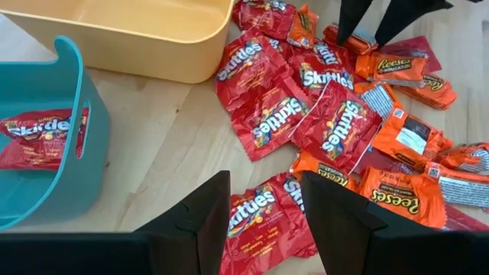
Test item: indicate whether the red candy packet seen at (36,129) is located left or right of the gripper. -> left
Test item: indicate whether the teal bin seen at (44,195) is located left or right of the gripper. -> left
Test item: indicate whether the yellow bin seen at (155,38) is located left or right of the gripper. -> left
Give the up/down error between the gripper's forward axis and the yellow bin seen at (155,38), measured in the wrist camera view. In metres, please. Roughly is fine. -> You need 0.06 m up.
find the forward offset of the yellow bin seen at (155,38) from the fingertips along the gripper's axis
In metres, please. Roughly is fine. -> 0.11 m or so.
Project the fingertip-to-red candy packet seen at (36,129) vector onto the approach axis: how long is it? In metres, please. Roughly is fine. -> 0.11 m along the approach axis.
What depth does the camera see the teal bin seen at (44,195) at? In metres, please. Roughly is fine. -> The camera is 0.14 m from the teal bin seen at (44,195).
